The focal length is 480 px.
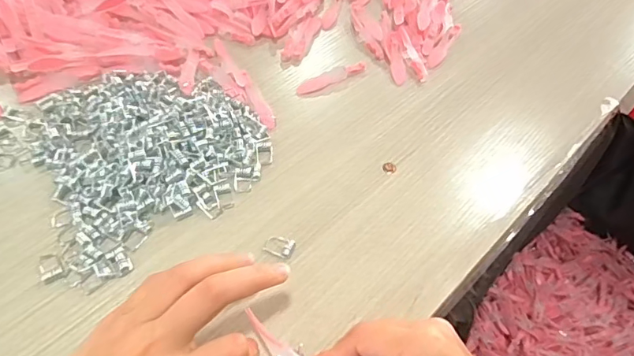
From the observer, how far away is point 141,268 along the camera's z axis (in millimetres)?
350

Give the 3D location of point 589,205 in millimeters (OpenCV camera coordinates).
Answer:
(634, 65, 1096)

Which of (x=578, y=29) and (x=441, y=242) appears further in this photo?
(x=578, y=29)

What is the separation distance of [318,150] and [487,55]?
23.7cm

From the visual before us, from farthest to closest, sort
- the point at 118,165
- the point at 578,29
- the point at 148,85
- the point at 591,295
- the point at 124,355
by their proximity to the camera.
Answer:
1. the point at 591,295
2. the point at 578,29
3. the point at 148,85
4. the point at 118,165
5. the point at 124,355

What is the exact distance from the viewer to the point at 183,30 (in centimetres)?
50.6

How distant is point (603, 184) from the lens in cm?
104.1

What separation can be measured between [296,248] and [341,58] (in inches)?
8.87

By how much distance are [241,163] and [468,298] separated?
1.503 ft

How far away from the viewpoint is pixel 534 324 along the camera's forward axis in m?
0.97

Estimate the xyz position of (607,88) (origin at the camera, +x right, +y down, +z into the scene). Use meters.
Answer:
(0.305, -0.094, 0.494)

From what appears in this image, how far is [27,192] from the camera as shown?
0.38 metres

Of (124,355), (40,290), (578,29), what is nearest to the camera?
(124,355)

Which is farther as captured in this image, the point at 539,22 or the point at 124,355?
the point at 539,22

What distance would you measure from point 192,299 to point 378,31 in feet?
1.21

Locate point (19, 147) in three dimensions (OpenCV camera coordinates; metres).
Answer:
(-0.252, -0.026, 0.410)

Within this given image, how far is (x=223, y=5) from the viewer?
516 millimetres

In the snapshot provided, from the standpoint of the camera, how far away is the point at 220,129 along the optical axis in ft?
1.38

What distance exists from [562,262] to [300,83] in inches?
34.69

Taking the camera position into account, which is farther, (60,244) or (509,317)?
(509,317)

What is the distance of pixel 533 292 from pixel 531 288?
0.43 inches

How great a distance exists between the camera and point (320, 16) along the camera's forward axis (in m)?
0.54

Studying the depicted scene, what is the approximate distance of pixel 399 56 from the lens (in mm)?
498
